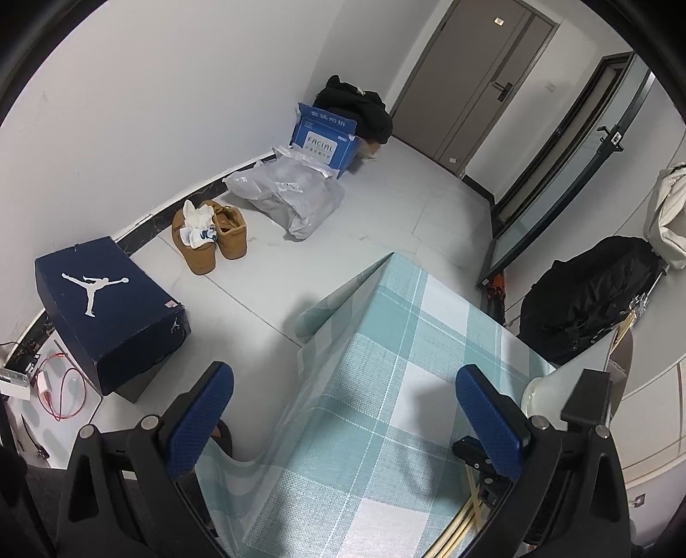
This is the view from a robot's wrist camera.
the surface at (309,271) z distance from camera = 848 mm
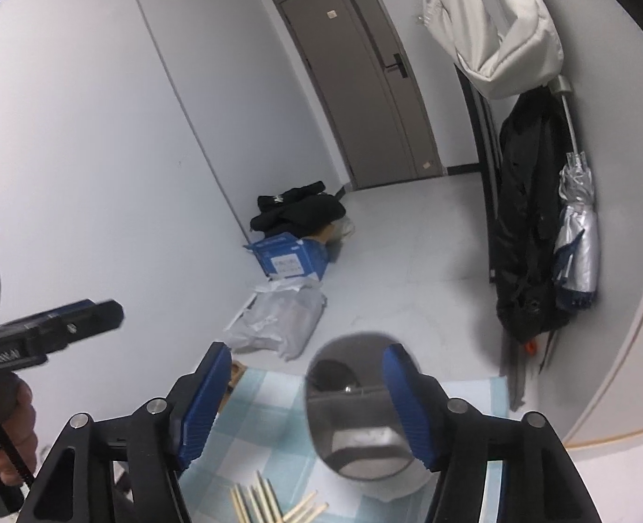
the surface at (190,254) z distance from camera = 1162 mm
